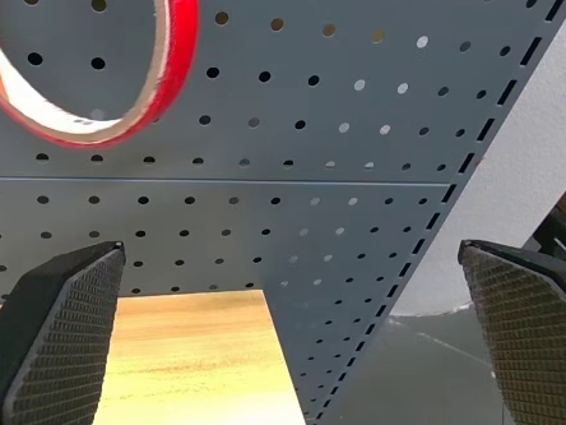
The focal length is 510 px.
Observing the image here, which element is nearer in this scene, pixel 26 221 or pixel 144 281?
pixel 26 221

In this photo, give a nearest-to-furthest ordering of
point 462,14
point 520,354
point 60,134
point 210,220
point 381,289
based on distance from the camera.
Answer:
point 520,354 → point 60,134 → point 462,14 → point 210,220 → point 381,289

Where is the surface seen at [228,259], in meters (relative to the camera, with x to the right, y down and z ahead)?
(-0.034, 0.029, 0.311)

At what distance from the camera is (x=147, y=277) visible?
0.978ft

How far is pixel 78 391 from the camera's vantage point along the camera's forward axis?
75 millimetres

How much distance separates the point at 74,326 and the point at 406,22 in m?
0.203

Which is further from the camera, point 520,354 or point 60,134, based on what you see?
point 60,134

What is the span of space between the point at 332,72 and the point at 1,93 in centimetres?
14.0

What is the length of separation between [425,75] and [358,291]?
0.613 ft

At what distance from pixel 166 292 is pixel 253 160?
10.9cm

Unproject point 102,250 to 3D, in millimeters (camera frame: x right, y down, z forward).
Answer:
(-34, 7, 92)

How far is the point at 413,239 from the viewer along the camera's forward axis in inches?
14.21

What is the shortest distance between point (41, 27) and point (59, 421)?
0.166 m

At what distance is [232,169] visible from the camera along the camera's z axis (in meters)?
0.260

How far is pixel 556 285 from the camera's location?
8.0 centimetres

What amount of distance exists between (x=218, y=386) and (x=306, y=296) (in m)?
0.118

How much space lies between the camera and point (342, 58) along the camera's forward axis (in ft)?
0.758

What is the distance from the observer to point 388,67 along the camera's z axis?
24.3cm

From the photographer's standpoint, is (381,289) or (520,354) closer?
(520,354)

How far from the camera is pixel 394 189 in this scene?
314 mm

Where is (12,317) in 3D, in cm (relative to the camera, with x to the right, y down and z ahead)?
(-3.7, 1.5, 6.7)

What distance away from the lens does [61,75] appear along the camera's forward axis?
0.201 meters

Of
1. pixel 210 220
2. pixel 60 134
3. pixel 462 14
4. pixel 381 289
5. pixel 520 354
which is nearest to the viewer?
pixel 520 354
